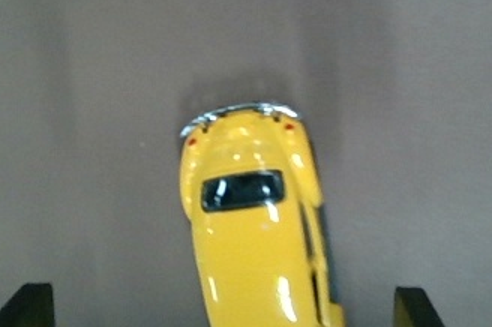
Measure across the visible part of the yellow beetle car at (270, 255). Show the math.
Actual size ~ 4.1 cm
Endpoints: (199, 268), (327, 245)
Apparent size = sqrt((327 - 199)**2 + (268 - 245)**2) = 130 px
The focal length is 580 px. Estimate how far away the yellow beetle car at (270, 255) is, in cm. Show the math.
Depth = focal length * actual size / apparent size = 580 * 4.1 / 130 = 18.3 cm
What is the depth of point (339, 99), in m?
0.208
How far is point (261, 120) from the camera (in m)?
0.191
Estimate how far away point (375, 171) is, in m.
0.211
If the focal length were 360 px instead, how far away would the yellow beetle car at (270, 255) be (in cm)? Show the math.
Depth = focal length * actual size / apparent size = 360 * 4.1 / 130 = 11.4 cm
